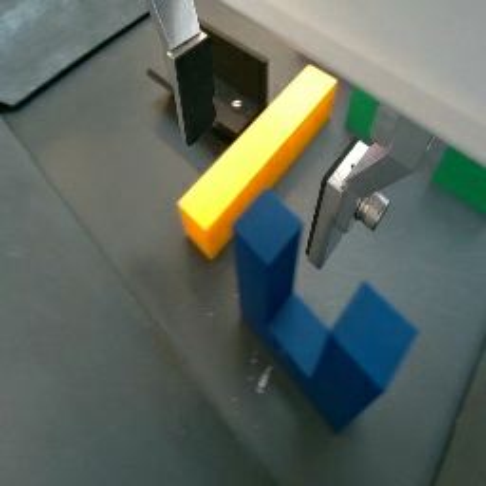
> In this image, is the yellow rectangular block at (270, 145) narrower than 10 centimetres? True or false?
true
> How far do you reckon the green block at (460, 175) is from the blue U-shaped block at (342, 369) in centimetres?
22.4
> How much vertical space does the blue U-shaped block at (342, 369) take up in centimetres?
10.1
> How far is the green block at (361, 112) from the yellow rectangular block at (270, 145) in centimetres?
11.5
